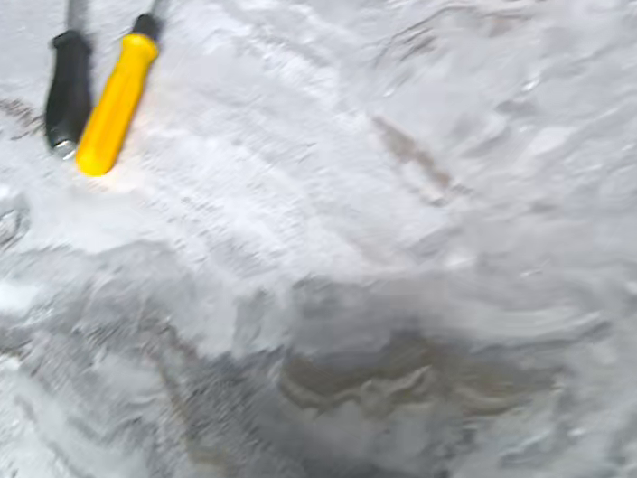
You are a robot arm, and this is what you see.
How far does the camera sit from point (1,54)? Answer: 0.355 m.
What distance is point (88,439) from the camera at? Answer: 0.221 m.
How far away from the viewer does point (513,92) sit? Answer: 0.238 m.
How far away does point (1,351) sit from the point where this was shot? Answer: 0.250 m.
